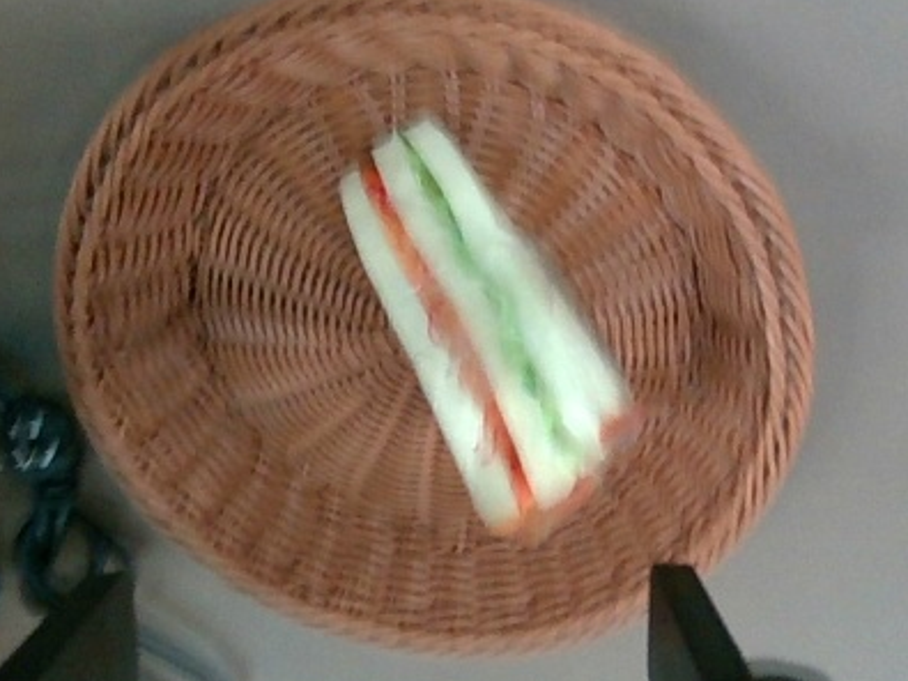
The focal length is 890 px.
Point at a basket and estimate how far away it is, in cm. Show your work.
Position in the image: (210, 291)
Opposite edges: (58, 316), (812, 316)
Span in the image = 812 - 58 = 754 px
Actual span ≈ 28.9 cm
Distance = focal length * actual span / span in the image = 890 * 28.9 / 754 = 34.1 cm
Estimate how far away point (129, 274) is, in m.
0.354
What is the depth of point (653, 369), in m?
0.372
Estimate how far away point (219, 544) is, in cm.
38.6
